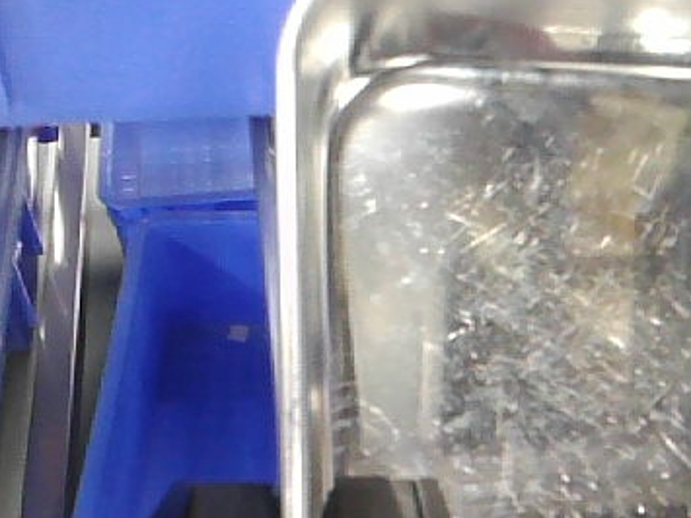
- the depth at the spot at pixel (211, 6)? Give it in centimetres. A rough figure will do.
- 35 centimetres
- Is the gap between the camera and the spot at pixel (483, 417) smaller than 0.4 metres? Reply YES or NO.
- YES
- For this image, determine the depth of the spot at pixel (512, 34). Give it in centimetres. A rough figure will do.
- 20 centimetres
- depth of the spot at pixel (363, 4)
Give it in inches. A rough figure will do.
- 7 inches
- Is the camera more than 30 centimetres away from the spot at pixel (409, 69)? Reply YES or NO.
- NO
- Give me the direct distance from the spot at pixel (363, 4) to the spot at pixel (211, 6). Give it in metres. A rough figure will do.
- 0.18 metres
